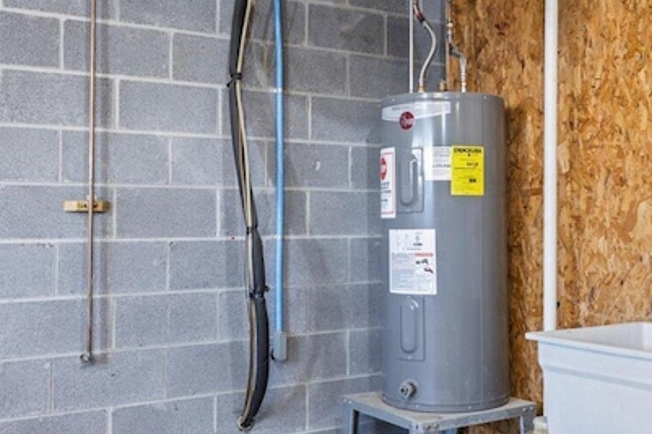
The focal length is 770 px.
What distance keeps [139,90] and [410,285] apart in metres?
1.16

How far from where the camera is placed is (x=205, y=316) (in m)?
2.84

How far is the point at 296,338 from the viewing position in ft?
9.81

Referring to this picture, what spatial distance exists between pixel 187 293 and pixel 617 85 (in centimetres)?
166

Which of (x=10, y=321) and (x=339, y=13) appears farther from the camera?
(x=339, y=13)

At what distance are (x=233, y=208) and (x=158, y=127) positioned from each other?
391 millimetres

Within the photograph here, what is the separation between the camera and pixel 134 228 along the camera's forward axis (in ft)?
8.95

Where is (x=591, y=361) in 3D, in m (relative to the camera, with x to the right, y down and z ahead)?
(0.70, 0.38, 1.98)

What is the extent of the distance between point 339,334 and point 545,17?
1429mm

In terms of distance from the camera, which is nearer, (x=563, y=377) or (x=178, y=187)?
(x=563, y=377)

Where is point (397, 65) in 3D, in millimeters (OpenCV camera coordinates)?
(303, -637, 3257)

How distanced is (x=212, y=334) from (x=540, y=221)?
50.4 inches

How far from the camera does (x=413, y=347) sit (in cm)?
270

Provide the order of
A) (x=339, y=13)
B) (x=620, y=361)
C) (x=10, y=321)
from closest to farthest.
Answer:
(x=620, y=361) < (x=10, y=321) < (x=339, y=13)

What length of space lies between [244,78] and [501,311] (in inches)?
50.5

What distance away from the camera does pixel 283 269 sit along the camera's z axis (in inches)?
117

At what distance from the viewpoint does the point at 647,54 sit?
243cm

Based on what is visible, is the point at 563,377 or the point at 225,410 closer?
the point at 563,377

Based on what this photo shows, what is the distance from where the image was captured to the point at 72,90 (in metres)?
2.65

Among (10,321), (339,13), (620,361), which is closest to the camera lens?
(620,361)

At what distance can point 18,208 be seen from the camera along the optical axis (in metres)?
2.56

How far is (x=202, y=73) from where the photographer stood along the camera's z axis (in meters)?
2.86

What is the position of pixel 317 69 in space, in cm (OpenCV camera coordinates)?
(-3, -58, 307)
